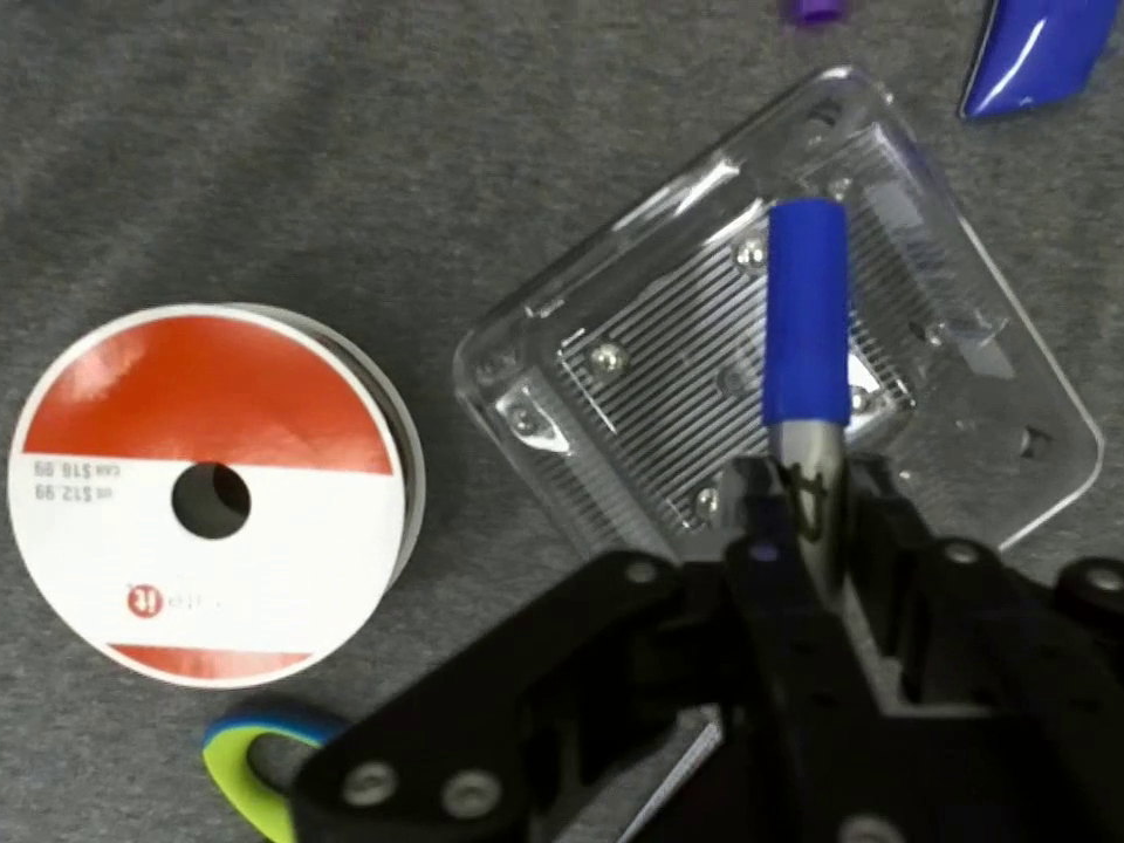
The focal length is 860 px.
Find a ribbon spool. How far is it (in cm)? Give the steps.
Pixel: (283, 505)
Edge pixels: (215, 305), (215, 689)
Size in the image = 689 - 305 = 384 px
Actual size ≈ 9.9 cm
Distance from the camera = focal length * actual size / size in the image = 860 * 9.9 / 384 = 22.2 cm
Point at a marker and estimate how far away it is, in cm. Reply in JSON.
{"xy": [808, 309], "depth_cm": 17.0}
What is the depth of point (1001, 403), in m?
0.199
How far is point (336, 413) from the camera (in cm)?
21.5
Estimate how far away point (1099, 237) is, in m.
0.241
